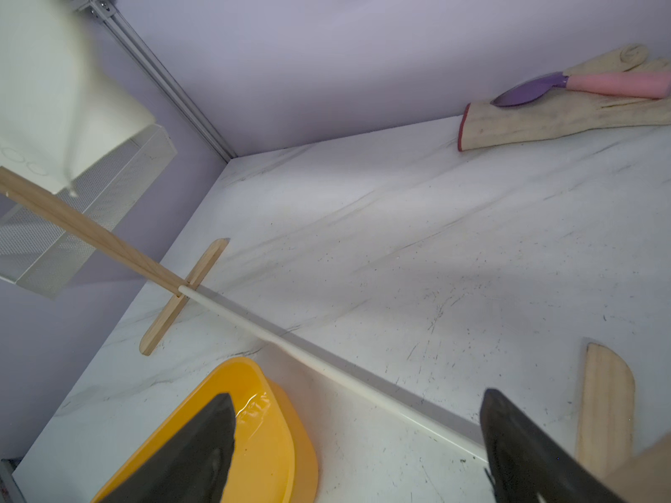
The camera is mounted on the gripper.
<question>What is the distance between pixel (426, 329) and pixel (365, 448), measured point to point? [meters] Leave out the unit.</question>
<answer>0.124</answer>
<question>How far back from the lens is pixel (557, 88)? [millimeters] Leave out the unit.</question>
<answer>368</answer>
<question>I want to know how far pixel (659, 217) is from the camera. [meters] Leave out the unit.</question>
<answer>0.255</answer>
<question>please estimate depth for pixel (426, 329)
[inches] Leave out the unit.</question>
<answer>12.1</answer>
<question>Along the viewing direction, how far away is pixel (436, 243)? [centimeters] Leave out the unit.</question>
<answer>35.8</answer>
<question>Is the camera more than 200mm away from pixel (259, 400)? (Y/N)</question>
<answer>Y</answer>
